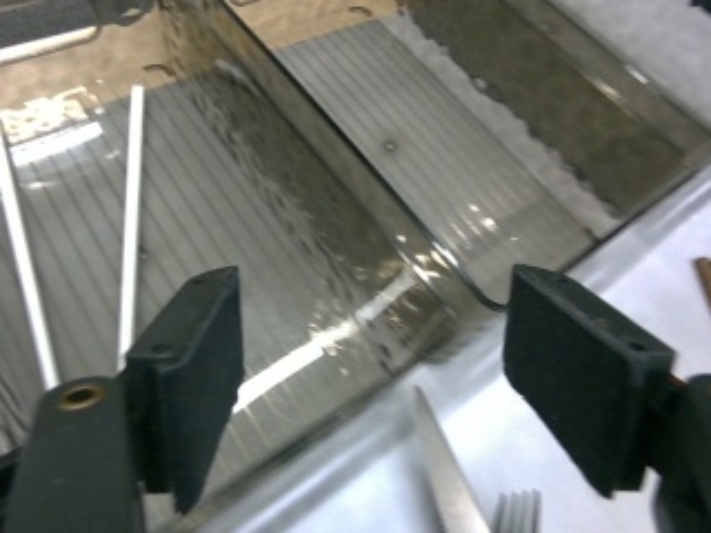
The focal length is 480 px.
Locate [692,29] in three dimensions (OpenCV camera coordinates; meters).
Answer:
(0.256, -0.180, 0.374)

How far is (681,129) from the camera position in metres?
0.271

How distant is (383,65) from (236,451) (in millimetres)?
278

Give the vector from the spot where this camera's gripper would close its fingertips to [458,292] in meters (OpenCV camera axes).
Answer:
(0.035, 0.002, 0.078)

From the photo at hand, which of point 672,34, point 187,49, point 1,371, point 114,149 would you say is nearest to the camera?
point 1,371

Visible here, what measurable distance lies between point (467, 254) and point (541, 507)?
13.5cm

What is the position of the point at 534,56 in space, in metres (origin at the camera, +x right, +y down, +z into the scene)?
(0.106, -0.125, 0.290)

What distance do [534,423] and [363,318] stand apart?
0.101m

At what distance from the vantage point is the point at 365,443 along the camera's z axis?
22.5 centimetres

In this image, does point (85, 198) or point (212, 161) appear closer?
point (85, 198)

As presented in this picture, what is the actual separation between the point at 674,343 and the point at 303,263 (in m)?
0.220

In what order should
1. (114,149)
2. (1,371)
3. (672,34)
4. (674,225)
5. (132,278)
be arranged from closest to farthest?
(1,371) < (132,278) < (114,149) < (674,225) < (672,34)

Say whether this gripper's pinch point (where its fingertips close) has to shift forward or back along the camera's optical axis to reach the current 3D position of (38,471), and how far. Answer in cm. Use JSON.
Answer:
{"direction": "back", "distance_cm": 6.2}

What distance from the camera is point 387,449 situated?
226 mm

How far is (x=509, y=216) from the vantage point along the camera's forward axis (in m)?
0.306

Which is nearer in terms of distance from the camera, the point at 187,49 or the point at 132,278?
the point at 132,278

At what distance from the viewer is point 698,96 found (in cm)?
39.1

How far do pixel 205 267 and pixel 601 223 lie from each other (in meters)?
0.243

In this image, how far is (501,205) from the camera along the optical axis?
1.013 feet

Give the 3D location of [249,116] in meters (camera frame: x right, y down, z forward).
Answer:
(-0.057, -0.081, 0.257)

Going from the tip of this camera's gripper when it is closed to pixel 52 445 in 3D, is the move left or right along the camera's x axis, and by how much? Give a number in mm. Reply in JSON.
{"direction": "left", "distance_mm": 41}

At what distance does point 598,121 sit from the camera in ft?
0.909

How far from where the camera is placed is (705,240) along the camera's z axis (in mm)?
331

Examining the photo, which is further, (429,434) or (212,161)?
(212,161)

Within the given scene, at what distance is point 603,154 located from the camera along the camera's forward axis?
28.3cm

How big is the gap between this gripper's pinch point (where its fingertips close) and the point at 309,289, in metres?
0.144

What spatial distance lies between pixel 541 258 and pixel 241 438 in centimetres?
20.0
